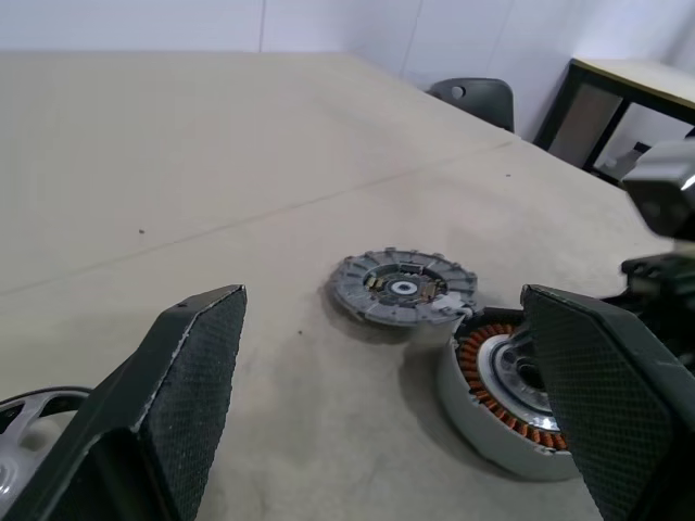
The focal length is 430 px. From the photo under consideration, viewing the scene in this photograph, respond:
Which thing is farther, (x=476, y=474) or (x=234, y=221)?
(x=234, y=221)

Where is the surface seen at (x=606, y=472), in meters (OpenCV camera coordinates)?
(0.043, 0.035, 0.070)

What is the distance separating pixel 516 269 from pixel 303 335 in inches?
7.17

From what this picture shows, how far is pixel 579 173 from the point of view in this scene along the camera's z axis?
0.557m

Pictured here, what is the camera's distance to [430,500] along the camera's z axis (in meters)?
0.168

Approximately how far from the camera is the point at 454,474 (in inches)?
7.01

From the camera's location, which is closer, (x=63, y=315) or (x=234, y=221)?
(x=63, y=315)

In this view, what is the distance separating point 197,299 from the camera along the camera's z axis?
3.39 inches

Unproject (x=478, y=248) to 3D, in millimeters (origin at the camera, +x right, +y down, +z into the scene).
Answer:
(102, -11, 336)

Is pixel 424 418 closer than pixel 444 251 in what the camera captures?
Yes

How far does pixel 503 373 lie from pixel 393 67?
2.645ft

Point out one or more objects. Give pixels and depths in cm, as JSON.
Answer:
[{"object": "spoked rotor", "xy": [25, 429], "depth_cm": 13.9}]

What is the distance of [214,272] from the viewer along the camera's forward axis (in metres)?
0.246

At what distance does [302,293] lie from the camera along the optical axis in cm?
24.8

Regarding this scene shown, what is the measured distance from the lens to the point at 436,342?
23.7cm

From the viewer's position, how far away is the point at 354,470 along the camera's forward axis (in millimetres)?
172

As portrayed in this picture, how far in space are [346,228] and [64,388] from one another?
0.202 meters

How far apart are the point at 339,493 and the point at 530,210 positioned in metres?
0.342
